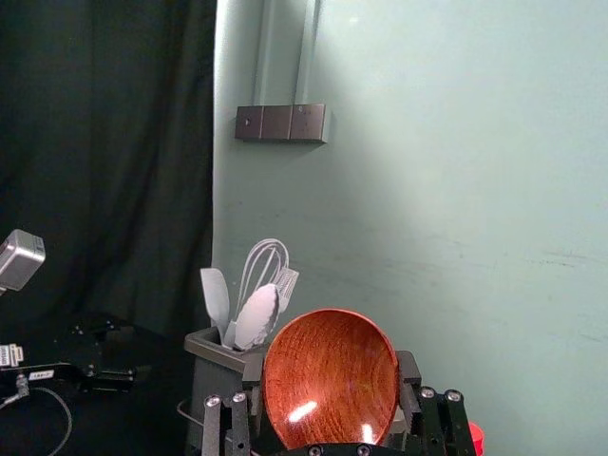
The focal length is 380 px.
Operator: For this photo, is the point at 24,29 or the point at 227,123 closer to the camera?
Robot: The point at 24,29.
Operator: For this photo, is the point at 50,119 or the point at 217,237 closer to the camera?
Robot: The point at 50,119.
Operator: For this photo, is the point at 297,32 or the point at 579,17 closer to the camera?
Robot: The point at 579,17.
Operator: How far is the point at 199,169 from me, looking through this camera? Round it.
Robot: 100 centimeters.
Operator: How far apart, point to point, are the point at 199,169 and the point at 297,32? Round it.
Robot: 44 centimeters.
